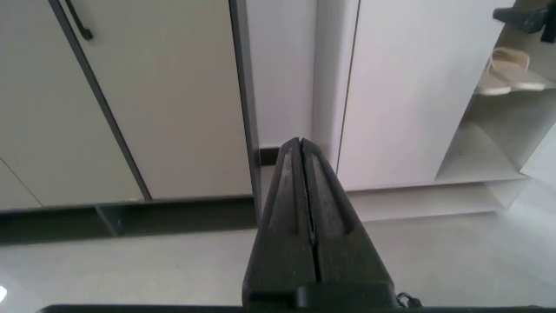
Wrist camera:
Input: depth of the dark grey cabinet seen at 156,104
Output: The depth is 55.2 centimeters.
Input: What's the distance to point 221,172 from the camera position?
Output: The depth is 68.0 centimeters.
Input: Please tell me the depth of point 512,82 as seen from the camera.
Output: That's 64.9 centimeters.
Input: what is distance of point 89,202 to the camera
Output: Somewhere near 71.2 centimeters.
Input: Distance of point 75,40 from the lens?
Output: It's 46.5 centimeters away.
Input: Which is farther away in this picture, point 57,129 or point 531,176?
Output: It's point 531,176.
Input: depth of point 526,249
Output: 78.6 centimeters or so.
